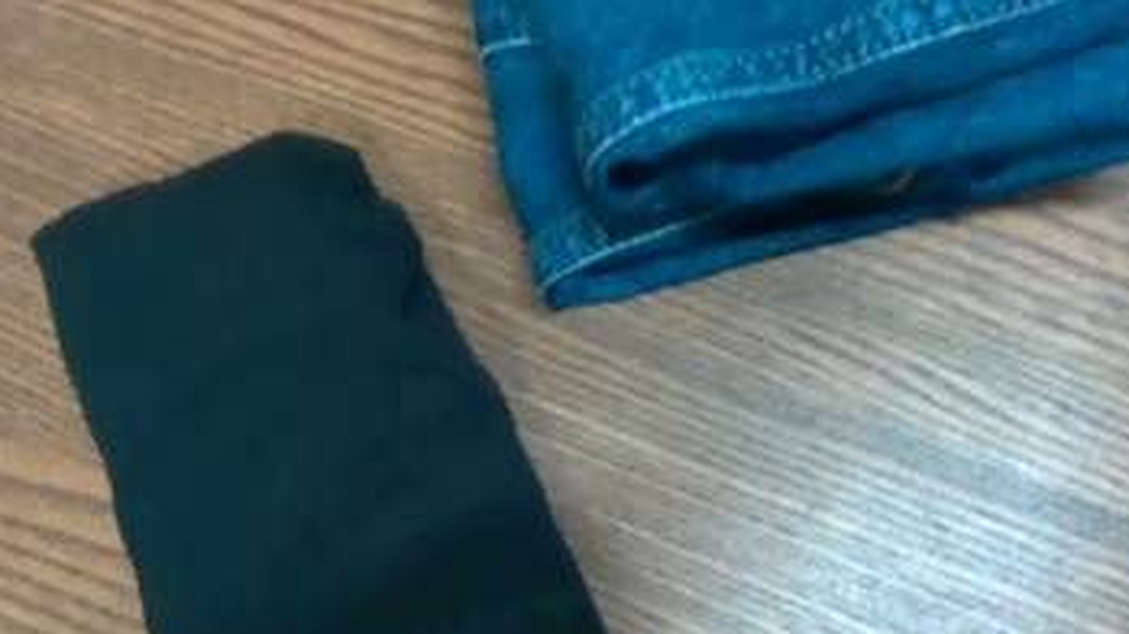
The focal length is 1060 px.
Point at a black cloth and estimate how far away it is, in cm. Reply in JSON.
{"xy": [373, 619], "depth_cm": 24.0}
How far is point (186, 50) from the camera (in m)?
0.31
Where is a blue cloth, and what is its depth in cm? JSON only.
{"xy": [826, 37], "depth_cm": 21.5}
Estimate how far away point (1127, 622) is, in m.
0.25
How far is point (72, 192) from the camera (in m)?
0.30
